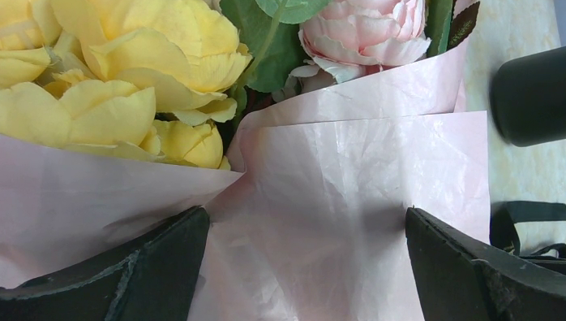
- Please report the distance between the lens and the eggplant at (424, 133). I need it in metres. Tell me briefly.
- I can't spot any eggplant.
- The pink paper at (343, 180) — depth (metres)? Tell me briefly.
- From the viewpoint of this photo, the pink paper at (343, 180) is 0.134 metres away.
